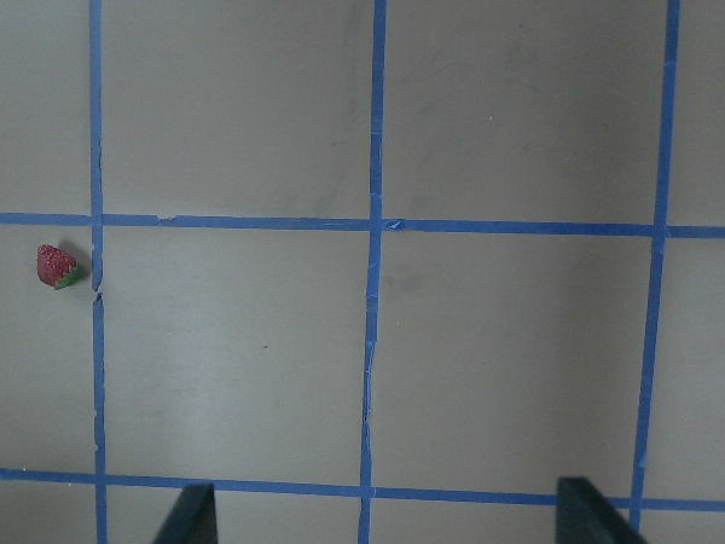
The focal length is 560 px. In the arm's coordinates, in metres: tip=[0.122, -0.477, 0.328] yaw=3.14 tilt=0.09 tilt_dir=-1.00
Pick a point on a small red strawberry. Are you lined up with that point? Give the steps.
Small red strawberry: at (57, 266)
Where the gripper would land: (376, 345)
Offset right in the picture ≈ -0.266 m
Offset up in the picture ≈ 0.077 m
Picture right, in the arm's axes = (cos(yaw), sin(yaw)) = (cos(3.14), sin(3.14)) = (-1.000, 0.002)
Picture up, in the arm's axes = (-sin(yaw), cos(yaw)) = (-0.002, -1.000)
Move = offset right · picture right + offset up · picture up = -0.266 · (-1.000, 0.002) + 0.077 · (-0.002, -1.000) = (0.266, -0.078) m
Goal = tip + move = (0.122, -0.477) + (0.266, -0.078) = (0.388, -0.555) m
Length of the move = √(0.266² + (-0.078)²) = 0.277 m
Lined up (within 0.02 m)? 0.277 ≥ 0.02, so no
